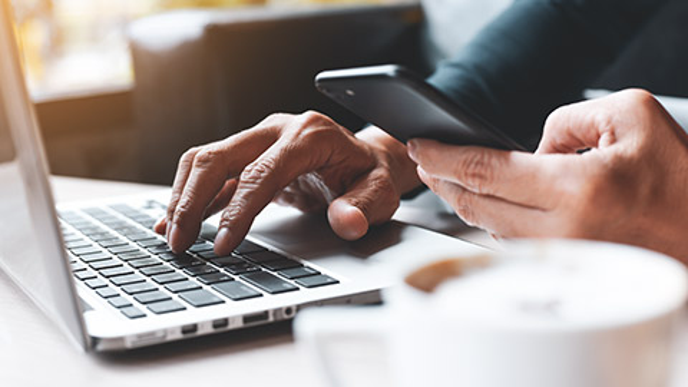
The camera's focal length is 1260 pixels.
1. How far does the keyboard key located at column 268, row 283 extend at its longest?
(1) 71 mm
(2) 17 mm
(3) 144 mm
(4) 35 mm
(4)
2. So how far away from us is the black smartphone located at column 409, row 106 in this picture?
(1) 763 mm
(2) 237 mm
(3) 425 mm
(1)
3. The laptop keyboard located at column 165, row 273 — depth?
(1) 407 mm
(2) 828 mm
(2)
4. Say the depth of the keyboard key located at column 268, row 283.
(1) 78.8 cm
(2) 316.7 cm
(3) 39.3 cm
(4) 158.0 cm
(1)
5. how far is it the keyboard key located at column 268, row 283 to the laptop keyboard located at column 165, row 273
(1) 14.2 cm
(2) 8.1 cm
(2)
